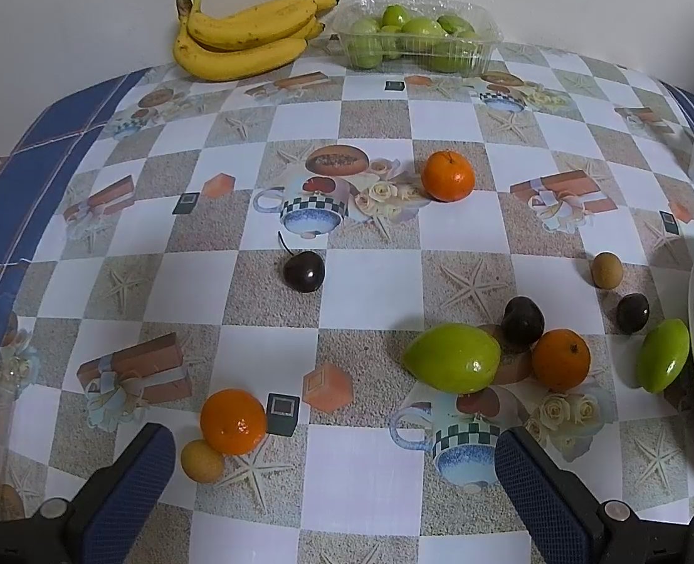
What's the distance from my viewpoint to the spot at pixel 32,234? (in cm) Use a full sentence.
The distance from the camera to the spot at pixel 32,234 is 32.6cm.
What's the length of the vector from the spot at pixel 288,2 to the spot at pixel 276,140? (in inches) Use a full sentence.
A string stretched from the spot at pixel 288,2 to the spot at pixel 276,140 would measure 9.2in.
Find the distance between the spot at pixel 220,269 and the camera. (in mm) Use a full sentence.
The spot at pixel 220,269 lies at roughly 274mm from the camera.
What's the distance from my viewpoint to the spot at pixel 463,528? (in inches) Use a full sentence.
The estimated depth of the spot at pixel 463,528 from the camera is 6.8in.
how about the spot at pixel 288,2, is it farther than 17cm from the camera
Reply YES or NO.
YES.
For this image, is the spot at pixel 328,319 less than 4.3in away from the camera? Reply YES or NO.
NO.
